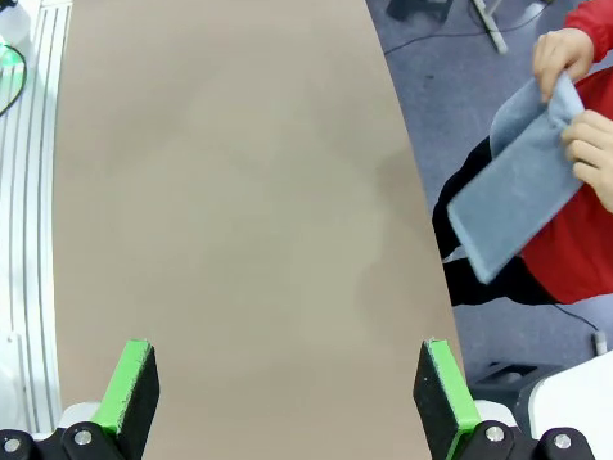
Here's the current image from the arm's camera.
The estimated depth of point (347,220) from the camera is 72.9 cm.
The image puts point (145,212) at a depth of 67.0 cm.
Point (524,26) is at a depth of 231.8 cm.
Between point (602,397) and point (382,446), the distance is 46.9 cm.
